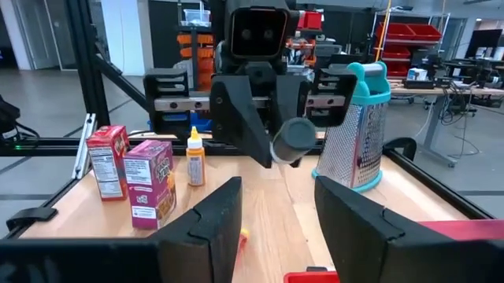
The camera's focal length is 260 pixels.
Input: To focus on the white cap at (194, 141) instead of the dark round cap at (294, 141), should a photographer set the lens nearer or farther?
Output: farther
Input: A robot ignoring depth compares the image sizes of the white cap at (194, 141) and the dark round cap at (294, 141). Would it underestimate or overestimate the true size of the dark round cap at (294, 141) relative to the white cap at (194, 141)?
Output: overestimate
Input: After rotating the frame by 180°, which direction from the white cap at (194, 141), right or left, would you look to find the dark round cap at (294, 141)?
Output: left
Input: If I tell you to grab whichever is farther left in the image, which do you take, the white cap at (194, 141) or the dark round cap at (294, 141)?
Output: the white cap
